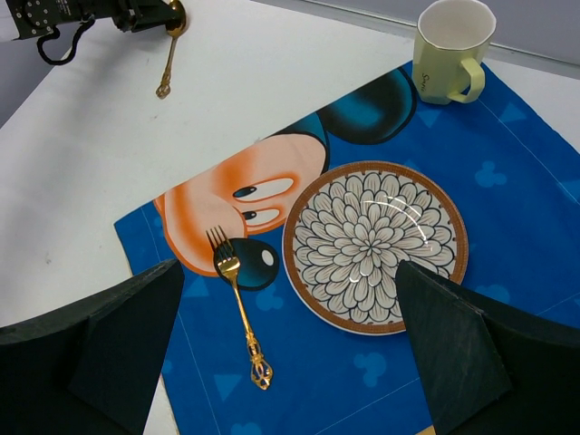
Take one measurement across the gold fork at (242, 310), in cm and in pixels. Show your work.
Physical span ≈ 20.9 cm
Opposite edges: (217, 227), (267, 388)
Span in pixels = √((267 - 217)² + (388 - 227)²) = 169 px
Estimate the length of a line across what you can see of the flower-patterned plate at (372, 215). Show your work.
Physical span ≈ 20.3 cm
Opposite edges: (305, 301), (439, 187)
Span in pixels = √((439 - 305)² + (301 - 187)²) = 176 px
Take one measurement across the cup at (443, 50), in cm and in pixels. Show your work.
Physical span ≈ 7.7 cm
Opposite edges: (414, 46), (483, 56)
Span in pixels = √((483 - 414)² + (56 - 46)²) = 70 px
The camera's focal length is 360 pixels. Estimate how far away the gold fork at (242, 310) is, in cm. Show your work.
Depth = focal length × physical span / span in pixels = 360 × 20.9 / 169 = 44.5 cm
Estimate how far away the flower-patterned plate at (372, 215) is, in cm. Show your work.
Depth = focal length × physical span / span in pixels = 360 × 20.3 / 176 = 41.5 cm
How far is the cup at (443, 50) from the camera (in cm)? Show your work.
Depth = focal length × physical span / span in pixels = 360 × 7.7 / 70 = 39.6 cm
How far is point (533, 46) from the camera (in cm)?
50.3
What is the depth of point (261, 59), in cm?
58.8
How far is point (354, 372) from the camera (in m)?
0.385
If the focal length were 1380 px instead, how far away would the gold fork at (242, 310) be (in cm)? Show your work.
Depth = focal length × physical span / span in pixels = 1380 × 20.9 / 169 = 170.7 cm
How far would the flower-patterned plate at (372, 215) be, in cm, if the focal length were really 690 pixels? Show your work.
Depth = focal length × physical span / span in pixels = 690 × 20.3 / 176 = 79.6 cm
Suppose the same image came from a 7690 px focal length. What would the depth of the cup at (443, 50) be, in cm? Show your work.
Depth = focal length × physical span / span in pixels = 7690 × 7.7 / 70 = 845.9 cm
